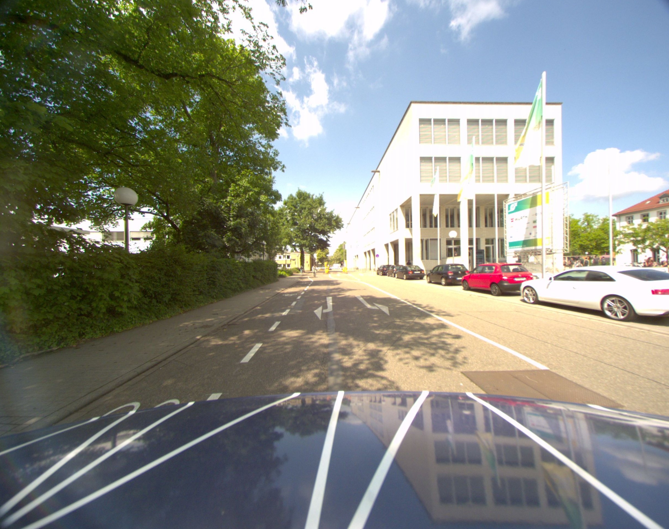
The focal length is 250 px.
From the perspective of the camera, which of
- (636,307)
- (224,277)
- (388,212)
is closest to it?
(636,307)

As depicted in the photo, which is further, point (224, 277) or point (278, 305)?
point (224, 277)

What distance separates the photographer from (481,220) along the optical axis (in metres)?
32.5

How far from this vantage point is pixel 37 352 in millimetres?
4663

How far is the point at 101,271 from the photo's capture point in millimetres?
5687

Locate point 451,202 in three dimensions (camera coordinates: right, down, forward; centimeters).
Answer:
(1467, -773, 3076)

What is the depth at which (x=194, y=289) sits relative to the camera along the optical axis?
10348 millimetres

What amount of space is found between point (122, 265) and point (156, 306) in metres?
1.91

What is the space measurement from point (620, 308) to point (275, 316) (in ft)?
32.0

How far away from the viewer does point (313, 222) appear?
50775 millimetres

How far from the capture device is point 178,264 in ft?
28.1

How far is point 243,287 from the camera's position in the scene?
14.5m

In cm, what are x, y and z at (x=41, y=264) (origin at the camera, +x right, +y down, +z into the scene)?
(-536, 0, 474)

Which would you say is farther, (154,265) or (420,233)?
(420,233)

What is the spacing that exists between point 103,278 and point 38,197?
1.94 meters

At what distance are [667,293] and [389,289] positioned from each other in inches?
442

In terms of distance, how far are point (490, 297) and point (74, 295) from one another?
14.4 m

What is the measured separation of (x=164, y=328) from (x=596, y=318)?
12.3 m

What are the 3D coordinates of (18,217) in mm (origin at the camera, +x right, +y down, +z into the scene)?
(-5454, -814, 4494)

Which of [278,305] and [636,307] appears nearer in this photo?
[636,307]

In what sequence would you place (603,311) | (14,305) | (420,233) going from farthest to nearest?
(420,233)
(603,311)
(14,305)

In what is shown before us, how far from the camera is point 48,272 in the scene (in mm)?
4721

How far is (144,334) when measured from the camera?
21.4 ft
